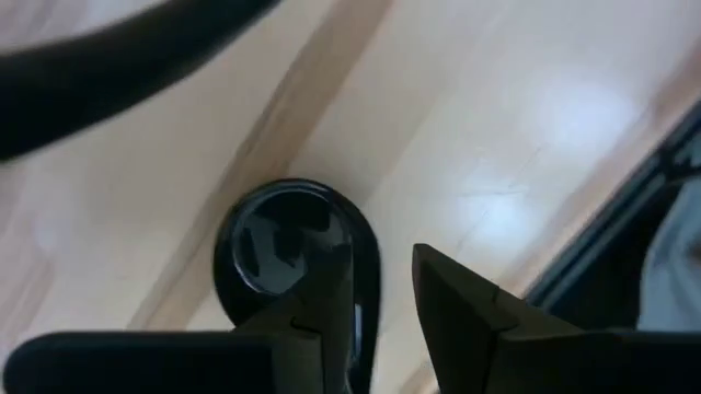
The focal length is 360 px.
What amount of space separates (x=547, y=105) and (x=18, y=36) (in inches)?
6.12

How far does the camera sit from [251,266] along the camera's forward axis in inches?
4.48

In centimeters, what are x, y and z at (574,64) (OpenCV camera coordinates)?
(7.9, -4.9, 12.6)

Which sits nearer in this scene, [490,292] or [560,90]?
[490,292]

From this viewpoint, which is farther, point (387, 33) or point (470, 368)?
point (387, 33)

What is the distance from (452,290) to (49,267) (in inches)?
4.46

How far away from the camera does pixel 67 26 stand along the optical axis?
0.080 m

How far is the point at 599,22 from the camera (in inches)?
4.78

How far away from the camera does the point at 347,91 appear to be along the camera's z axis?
10.6 cm

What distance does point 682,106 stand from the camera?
5.97 inches

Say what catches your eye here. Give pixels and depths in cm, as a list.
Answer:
- glossy black teardrop-shaped mini plate [296,257]: 11.7 cm

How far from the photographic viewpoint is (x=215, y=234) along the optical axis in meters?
0.114

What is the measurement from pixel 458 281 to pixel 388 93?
2.42 inches

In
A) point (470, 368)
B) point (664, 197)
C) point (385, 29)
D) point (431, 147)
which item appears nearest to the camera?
point (470, 368)

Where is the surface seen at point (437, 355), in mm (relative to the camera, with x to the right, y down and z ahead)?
(21, 38, 86)

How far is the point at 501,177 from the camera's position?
0.456ft

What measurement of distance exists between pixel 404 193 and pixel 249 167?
5.5 cm

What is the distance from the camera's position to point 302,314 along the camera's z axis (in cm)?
6.4
